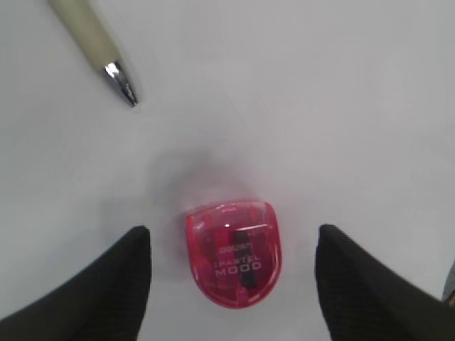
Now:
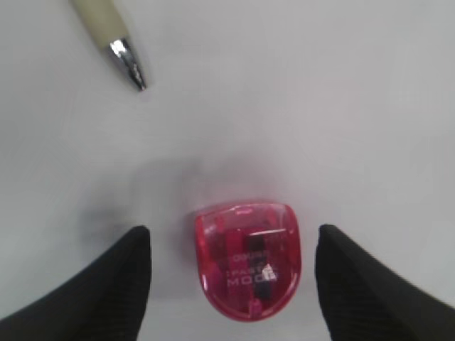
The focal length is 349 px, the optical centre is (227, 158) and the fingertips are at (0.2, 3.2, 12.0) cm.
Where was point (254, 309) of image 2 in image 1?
[241, 296]
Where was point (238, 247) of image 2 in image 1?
[224, 241]
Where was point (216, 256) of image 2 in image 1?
[205, 249]
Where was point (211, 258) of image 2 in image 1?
[200, 251]
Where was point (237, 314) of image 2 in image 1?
[226, 301]
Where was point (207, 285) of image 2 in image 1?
[197, 275]
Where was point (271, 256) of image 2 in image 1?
[254, 248]
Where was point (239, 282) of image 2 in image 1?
[226, 272]
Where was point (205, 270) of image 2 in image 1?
[195, 262]
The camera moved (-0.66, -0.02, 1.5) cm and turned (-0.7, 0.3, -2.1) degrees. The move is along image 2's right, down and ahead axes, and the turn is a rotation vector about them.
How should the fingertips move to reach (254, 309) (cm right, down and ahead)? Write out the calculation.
Match in image 1: (241, 296)
Lens distortion: small
Corrected for the turn = (241, 296) rotated by (0.7, -0.3, 2.1) degrees = (234, 291)
Disparity in x = 234 - 254 = -20 px
Pixels from centre = 234 - 227 = 7 px
Depth = (focal length * move right - pixels from centre * move ahead) / disparity = (349 * (-0.66) - 7 * 1.5) / (-20) = (-230.34 - 10.5) / (-20) = -240.84 / (-20) = 12.0 cm
Right of the camera = (x - centre x) * depth / focal length = (254 - 227) * 12.0 / 349 = 0.9 cm
Down from the camera = (y - centre y) * depth / focal length = (309 - 158) * 12.0 / 349 = 5.2 cm
From the fingertips = (right, down, depth) - fingertips = (0.9, 5.2, 12.0) - (0.2, 3.2, 12.0) = (0.7, 2.0, 0.0) cm
Between the fingers? no
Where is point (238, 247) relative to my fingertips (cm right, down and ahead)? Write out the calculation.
Match in image 1: (224, 241)
Lens distortion: small
Corrected for the turn = (224, 241) rotated by (0.7, -0.3, 2.1) degrees = (219, 236)
Disparity in x = 219 - 238 = -19 px
Pixels from centre = 219 - 227 = -8 px
Depth = (focal length * move right - pixels from centre * move ahead) / disparity = (349 * (-0.66) - (-8) * 1.5) / (-19) = (-230.34 - (-12)) / (-19) = -218.34 / (-19) = 11.5 cm
Right of the camera = (x - centre x) * depth / focal length = (238 - 227) * 11.5 / 349 = 0.4 cm
Down from the camera = (y - centre y) * depth / focal length = (247 - 158) * 11.5 / 349 = 2.9 cm
From the fingertips = (right, down, depth) - fingertips = (0.4, 2.9, 11.5) - (0.2, 3.2, 12.0) = (0.2, -0.3, -0.5) cm
Between the fingers? yes
